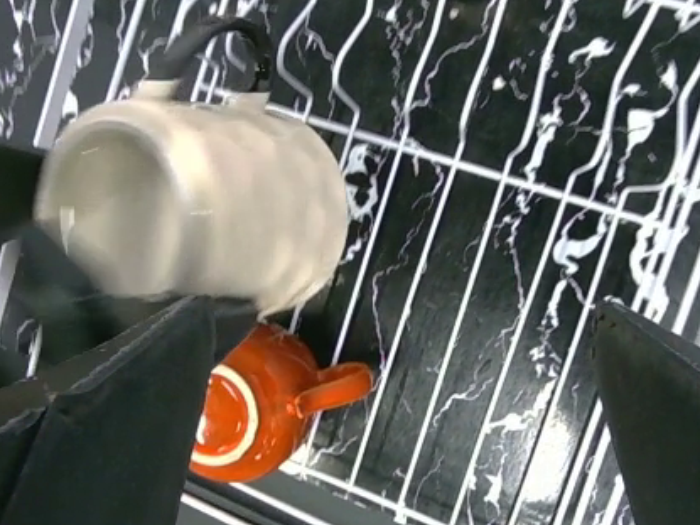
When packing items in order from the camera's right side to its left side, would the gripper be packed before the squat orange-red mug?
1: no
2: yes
2
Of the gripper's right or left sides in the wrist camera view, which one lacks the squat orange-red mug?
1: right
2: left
1
